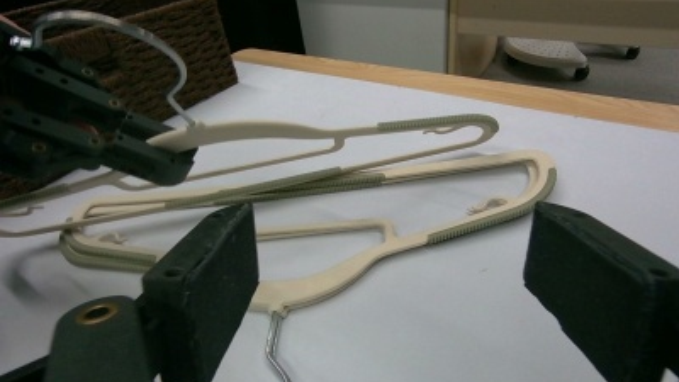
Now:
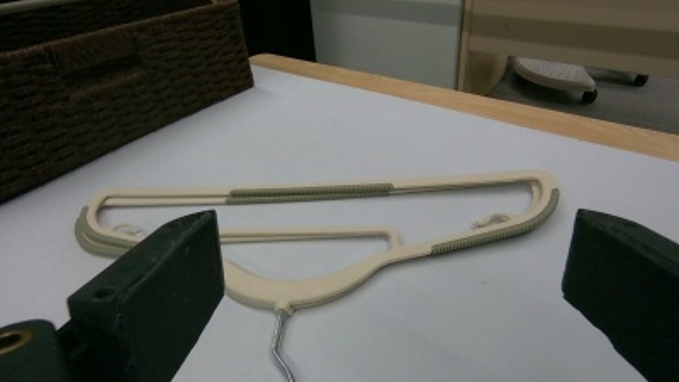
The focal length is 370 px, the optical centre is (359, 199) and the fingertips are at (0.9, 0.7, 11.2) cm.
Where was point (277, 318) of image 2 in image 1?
[271, 320]
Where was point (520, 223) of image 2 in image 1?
[517, 206]
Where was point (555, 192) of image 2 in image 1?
[552, 172]
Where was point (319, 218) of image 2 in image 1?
[311, 213]
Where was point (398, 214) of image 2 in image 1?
[391, 205]
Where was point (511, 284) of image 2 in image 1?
[512, 269]
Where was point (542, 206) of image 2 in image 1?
[539, 187]
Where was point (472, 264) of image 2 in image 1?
[470, 251]
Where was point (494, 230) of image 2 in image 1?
[492, 214]
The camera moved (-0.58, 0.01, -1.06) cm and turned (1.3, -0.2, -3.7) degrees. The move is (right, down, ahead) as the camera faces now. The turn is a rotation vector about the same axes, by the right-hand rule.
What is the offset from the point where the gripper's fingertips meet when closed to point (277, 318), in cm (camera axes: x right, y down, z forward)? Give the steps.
Same point in image 1: (271, 320)
Lens distortion: small
Corrected for the turn = (271, 320) rotated by (-1.3, 0.2, 3.7) degrees = (264, 323)
Disparity in x = 264 - 277 = -13 px
Pixels from centre = 264 - 359 = -95 px
Depth = (focal length * move right - pixels from centre * move ahead) / disparity = (370 * (-0.58) - (-95) * (-1.06)) / (-13) = (-214.6 - 100.7) / (-13) = -315.3 / (-13) = 24.3 cm
Right of the camera = (x - centre x) * depth / focal length = (277 - 359) * 24.3 / 370 = -5.4 cm
Down from the camera = (y - centre y) * depth / focal length = (318 - 199) * 24.3 / 370 = 7.8 cm
From the fingertips = (right, down, depth) - fingertips = (-5.4, 7.8, 24.3) - (0.9, 0.7, 11.2) = (-6.3, 7.1, 13.1) cm
Between the fingers? no
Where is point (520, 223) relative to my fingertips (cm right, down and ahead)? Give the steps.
Same point in image 1: (517, 206)
Lens distortion: small
Corrected for the turn = (517, 206) rotated by (-1.3, 0.2, 3.7) degrees = (518, 225)
Disparity in x = 518 - 520 = -2 px, too small to triangulate
Estimated depth ≈ 27.7 cm
Right of the camera = (x - centre x) * depth / focal length = (520 - 359) * 27.7 / 370 = 12.1 cm
Down from the camera = (y - centre y) * depth / focal length = (223 - 199) * 27.7 / 370 = 1.8 cm
From the fingertips = (right, down, depth) - fingertips = (12.1, 1.8, 27.7) - (0.9, 0.7, 11.2) = (11.2, 1.1, 16.5) cm
Between the fingers? no
